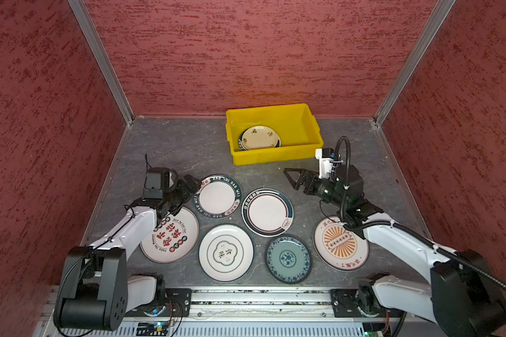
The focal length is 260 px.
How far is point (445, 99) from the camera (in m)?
0.89
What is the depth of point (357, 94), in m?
1.18
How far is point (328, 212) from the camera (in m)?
0.94
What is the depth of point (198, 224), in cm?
88.7
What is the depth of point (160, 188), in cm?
70.7
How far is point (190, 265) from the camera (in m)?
0.82
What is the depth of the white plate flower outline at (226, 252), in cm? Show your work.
Real size ≈ 17.8 cm
Edge pixels: (198, 252), (254, 252)
Size in pixels = 254 - 198 = 56 px
Distance from the camera = focal length × real size / size in pixels = 260 × 17.8 / 56 = 82.6 cm
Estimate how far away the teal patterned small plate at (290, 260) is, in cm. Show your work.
Real size ≈ 15.0 cm
Edge pixels: (273, 277), (306, 244)
Size in pixels = √((306 - 273)² + (277 - 244)²) = 47 px
Distance from the camera = focal length × real size / size in pixels = 260 × 15.0 / 47 = 83.0 cm
